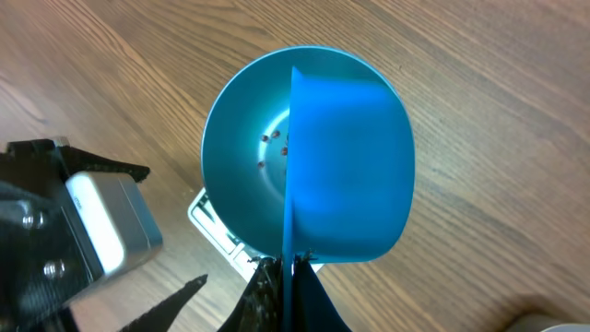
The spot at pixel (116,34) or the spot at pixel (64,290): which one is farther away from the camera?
It would be the spot at pixel (116,34).
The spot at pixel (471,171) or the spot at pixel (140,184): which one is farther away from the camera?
It would be the spot at pixel (140,184).
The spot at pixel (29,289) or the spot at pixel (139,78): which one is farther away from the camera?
It would be the spot at pixel (139,78).
